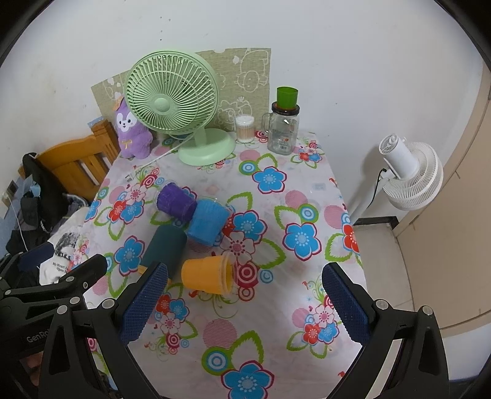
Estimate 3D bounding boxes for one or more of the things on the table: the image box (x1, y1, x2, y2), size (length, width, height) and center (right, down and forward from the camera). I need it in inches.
cotton swab container: [181, 251, 235, 297], [3.5, 3.2, 3.0], [-2.5, 4.7, 11.7] in
cotton swab container: [188, 198, 230, 246], [3.1, 2.3, 2.7], [-2.8, 2.1, 14.0] in

